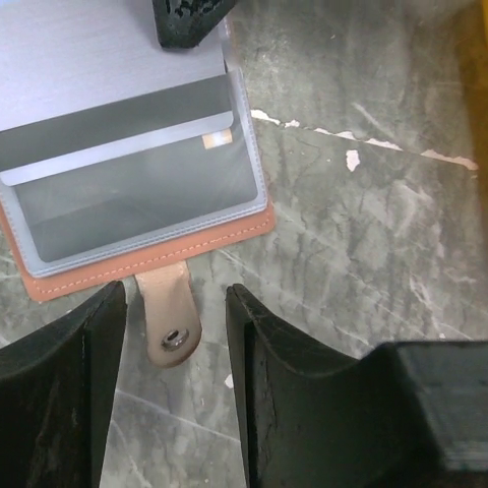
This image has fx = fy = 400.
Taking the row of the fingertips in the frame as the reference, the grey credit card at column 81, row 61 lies above it.
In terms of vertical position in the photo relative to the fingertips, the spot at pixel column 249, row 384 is further down.
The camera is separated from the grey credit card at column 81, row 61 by 13.2 cm.
